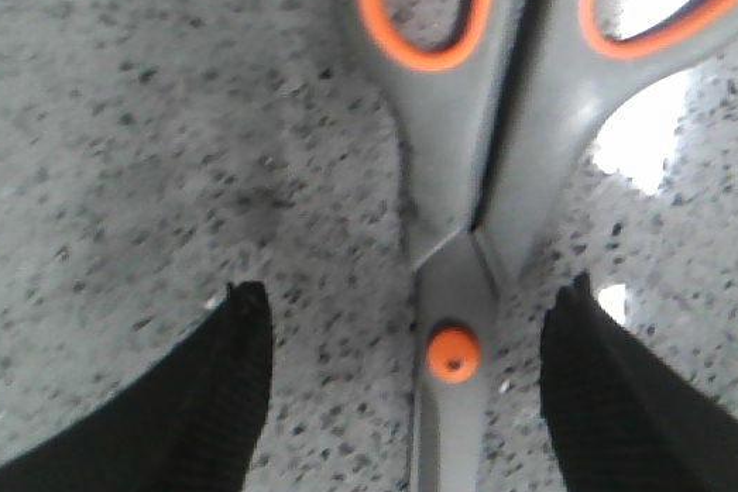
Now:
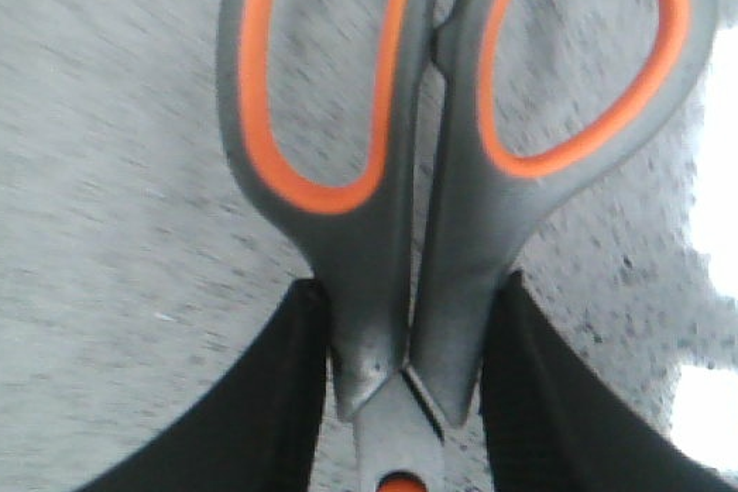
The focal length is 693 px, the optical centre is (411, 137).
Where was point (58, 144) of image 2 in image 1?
out of view
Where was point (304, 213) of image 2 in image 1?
moved
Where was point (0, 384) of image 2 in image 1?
out of view
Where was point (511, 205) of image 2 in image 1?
moved
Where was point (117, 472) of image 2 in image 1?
on the gripper
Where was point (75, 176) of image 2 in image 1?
out of view
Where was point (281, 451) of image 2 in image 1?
on the gripper
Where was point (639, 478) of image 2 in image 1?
on the gripper
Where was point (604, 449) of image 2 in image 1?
on the gripper
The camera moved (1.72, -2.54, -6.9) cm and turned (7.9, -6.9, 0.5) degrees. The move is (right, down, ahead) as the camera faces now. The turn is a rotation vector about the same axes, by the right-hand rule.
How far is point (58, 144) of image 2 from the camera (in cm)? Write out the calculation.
In image 1: out of view, so can't triangulate
Depth ≈ 22.3 cm
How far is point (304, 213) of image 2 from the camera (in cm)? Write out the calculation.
In image 1: it moved, so can't triangulate
Depth ≈ 10.7 cm
